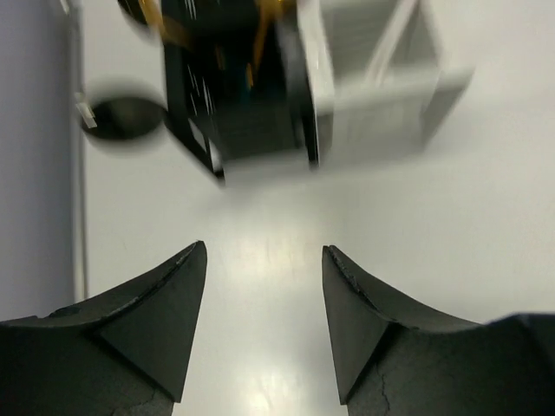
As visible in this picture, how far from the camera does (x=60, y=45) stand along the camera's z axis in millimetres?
471

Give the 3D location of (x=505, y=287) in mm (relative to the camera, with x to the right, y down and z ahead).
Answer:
(218, 73, 319)

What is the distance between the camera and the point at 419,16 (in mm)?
256

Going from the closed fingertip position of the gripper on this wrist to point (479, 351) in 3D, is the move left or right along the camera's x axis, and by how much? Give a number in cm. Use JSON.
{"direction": "right", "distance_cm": 3.0}

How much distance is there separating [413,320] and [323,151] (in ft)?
0.812

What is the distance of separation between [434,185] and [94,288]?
384mm

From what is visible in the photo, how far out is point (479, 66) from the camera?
1.224 ft

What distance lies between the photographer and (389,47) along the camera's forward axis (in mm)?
285

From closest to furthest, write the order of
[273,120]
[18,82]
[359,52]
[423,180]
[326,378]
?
[273,120] < [359,52] < [326,378] < [423,180] < [18,82]

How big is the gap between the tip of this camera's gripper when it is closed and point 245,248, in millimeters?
216

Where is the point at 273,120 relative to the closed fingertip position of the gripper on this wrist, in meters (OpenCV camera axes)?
(0.004, -0.084, 0.101)

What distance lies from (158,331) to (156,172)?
0.335 metres

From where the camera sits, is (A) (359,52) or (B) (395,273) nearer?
(A) (359,52)

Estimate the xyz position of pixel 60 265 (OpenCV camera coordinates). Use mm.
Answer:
(-253, 65, 393)

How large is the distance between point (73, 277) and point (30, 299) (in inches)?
2.16

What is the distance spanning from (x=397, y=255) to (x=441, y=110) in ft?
0.474

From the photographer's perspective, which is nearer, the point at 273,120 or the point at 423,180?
the point at 273,120

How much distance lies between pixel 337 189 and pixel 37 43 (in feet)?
1.389

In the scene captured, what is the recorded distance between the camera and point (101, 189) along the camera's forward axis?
0.404 meters

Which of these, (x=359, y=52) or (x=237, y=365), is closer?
(x=359, y=52)

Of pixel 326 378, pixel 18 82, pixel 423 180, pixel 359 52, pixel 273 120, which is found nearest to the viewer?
pixel 273 120

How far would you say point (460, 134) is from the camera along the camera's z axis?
1.175 feet

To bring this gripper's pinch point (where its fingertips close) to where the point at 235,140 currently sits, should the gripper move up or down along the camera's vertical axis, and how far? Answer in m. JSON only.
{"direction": "up", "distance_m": 0.071}

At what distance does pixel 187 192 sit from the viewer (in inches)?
15.21

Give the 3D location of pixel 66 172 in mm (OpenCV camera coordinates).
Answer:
(-265, -47, 425)

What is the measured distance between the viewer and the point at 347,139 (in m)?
0.291

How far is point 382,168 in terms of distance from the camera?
1.187ft
